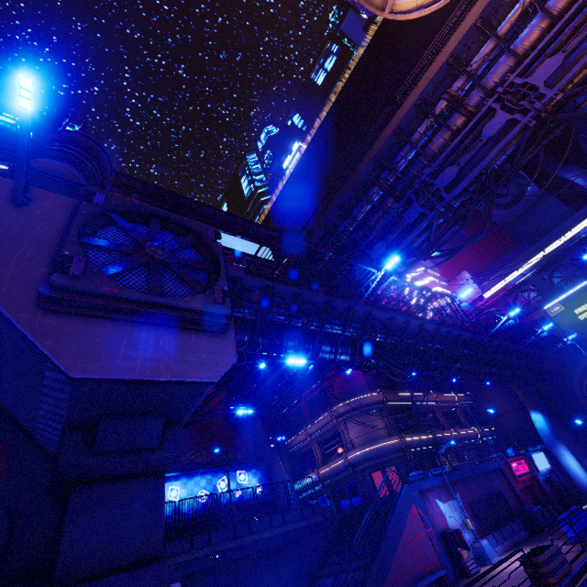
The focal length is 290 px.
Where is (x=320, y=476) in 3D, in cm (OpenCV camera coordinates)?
(283, 1915, 3072)

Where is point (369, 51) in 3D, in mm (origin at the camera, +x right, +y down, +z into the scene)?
(16170, -51645, 62719)

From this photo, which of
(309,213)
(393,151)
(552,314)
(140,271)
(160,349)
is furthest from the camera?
(309,213)

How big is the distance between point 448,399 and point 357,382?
1463 cm

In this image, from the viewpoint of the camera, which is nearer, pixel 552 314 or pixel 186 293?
pixel 186 293

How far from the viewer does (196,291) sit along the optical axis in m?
8.43

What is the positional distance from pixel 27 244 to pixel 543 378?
42873 mm

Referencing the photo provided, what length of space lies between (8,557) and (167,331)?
6.58m

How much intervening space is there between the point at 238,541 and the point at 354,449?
14468mm

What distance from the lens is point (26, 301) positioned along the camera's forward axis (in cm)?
652

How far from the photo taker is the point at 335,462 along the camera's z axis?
1162 inches

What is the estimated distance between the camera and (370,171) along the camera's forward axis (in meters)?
17.2

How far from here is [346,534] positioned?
1967 cm

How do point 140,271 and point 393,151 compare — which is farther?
point 393,151

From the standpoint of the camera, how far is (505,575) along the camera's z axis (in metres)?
14.0

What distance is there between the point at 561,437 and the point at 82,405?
44304mm

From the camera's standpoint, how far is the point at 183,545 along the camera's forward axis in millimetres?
15711

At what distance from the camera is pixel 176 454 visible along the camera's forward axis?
8547mm

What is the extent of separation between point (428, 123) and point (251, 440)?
2935 cm

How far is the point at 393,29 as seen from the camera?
5750 cm

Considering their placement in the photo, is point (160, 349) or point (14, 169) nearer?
point (160, 349)

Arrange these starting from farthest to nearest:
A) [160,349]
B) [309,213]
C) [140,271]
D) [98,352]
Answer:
[309,213], [140,271], [160,349], [98,352]

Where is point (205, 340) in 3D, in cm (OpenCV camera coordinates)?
(-251, 135, 841)
